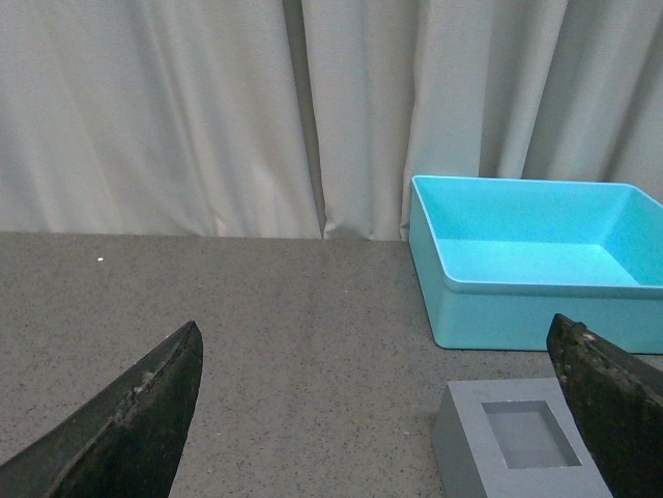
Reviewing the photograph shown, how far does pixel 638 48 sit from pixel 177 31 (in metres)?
0.565

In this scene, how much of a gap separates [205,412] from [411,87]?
44.7 centimetres

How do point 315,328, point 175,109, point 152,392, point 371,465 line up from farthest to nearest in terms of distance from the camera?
1. point 175,109
2. point 315,328
3. point 371,465
4. point 152,392

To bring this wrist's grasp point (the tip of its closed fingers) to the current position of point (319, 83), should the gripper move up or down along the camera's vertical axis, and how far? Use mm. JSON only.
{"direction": "up", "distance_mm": 222}

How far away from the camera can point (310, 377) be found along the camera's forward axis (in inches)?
16.37

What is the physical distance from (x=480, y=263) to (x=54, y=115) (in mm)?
610

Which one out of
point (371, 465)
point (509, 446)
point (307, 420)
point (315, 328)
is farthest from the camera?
point (315, 328)

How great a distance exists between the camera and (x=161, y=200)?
0.593m

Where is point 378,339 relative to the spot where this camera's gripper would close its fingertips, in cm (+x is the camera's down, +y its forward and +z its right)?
(7.3, 36.0, 4.5)

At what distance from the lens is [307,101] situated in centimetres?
52.6

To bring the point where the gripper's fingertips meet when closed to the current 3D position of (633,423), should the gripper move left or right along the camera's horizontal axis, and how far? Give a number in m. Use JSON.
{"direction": "right", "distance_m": 0.046}

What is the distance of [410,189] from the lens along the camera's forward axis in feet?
1.935

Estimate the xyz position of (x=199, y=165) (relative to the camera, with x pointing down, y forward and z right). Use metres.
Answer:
(-0.125, 0.575, -0.183)

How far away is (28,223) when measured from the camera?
627 mm

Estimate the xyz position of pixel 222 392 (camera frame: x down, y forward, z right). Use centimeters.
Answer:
(13.2, 39.7, -10.4)

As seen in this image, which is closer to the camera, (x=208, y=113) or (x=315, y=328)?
(x=315, y=328)

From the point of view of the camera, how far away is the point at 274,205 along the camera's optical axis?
0.614 m

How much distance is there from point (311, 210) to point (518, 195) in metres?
0.302

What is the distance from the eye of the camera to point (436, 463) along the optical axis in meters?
0.344

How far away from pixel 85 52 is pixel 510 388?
0.570 meters

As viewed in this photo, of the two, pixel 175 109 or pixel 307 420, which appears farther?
pixel 175 109

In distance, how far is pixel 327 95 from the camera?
0.490m

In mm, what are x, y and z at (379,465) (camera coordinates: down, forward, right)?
(174, 341, 41)

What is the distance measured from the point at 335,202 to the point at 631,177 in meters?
0.446

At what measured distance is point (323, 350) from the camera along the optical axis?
446 mm

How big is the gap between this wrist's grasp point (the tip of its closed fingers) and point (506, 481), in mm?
215

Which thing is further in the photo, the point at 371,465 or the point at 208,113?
the point at 208,113
